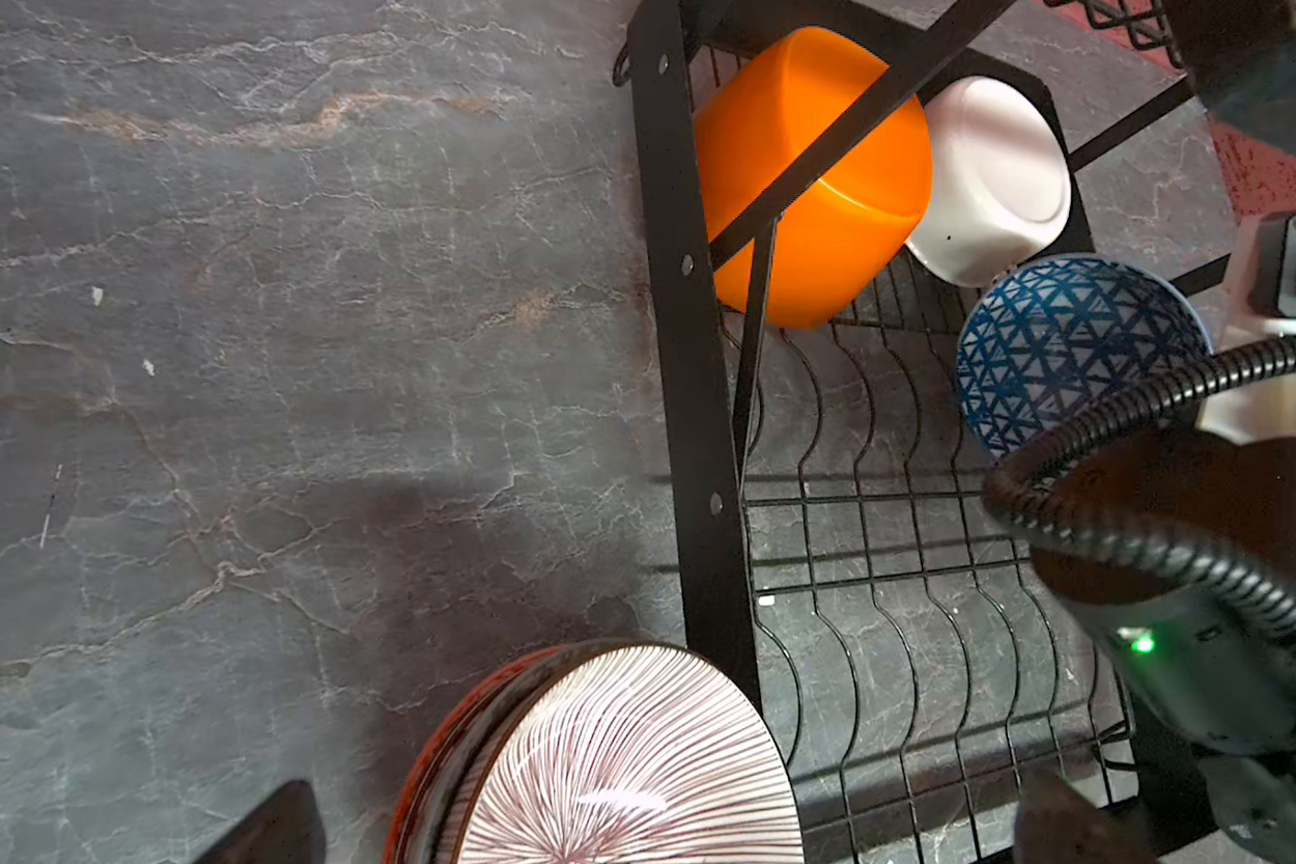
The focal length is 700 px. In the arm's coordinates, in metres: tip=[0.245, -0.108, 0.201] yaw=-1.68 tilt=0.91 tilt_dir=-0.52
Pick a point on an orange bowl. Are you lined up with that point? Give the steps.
Orange bowl: pixel (846, 226)
Spot straight below the gripper: (509, 757)
Error right in the picture ≈ 0.131 m
Error up in the picture ≈ 0.181 m
Picture right, in the arm's axes = (cos(yaw), sin(yaw)) = (cos(-1.68), sin(-1.68)) = (-0.109, -0.994)
Picture up, in the arm's axes = (-sin(yaw), cos(yaw)) = (0.994, -0.109)
Move = error right · picture right + error up · picture up = 0.131 · (-0.109, -0.994) + 0.181 · (0.994, -0.109) = (0.166, -0.150) m
New position = tip + move = (0.245, -0.108) + (0.166, -0.150) = (0.411, -0.258) m
Distance to move = √(0.166² + (-0.150)²) = 0.224 m
Lined up (within 0.02 m)? 0.224 ≥ 0.02, so no
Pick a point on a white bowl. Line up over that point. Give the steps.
White bowl: pixel (998, 208)
Spot straight below the gripper: (509, 757)
Error right in the picture ≈ 0.253 m
Error up in the picture ≈ 0.237 m
Picture right, in the arm's axes = (cos(yaw), sin(yaw)) = (cos(-1.68), sin(-1.68)) = (-0.109, -0.994)
Picture up, in the arm's axes = (-sin(yaw), cos(yaw)) = (0.994, -0.109)
Move = error right · picture right + error up · picture up = 0.253 · (-0.109, -0.994) + 0.237 · (0.994, -0.109) = (0.208, -0.277) m
New position = tip + move = (0.245, -0.108) + (0.208, -0.277) = (0.453, -0.385) m
Distance to move = √(0.208² + (-0.277)²) = 0.346 m
Lined up already (within 0.02 m)? 0.346 ≥ 0.02, so no
